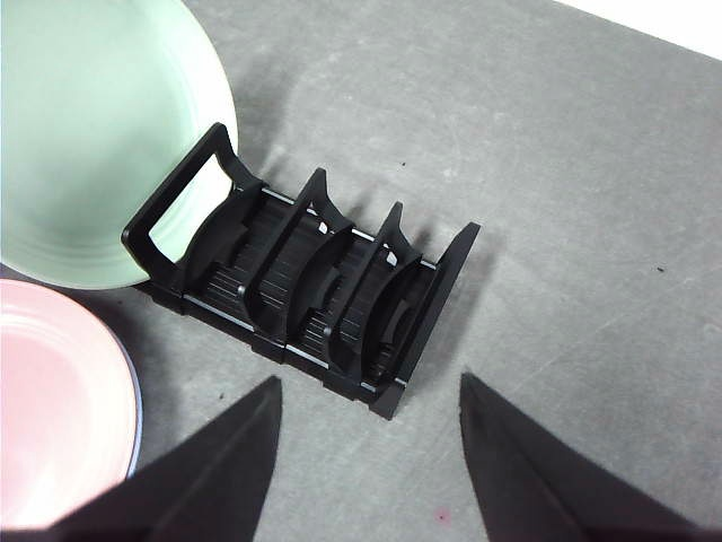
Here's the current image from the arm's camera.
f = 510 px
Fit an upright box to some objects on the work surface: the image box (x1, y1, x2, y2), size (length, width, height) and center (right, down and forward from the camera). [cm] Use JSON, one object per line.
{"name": "black dish rack", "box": [122, 123, 479, 419], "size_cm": [18.6, 11.3, 7.8], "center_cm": [-3.8, -0.2, 33.9]}

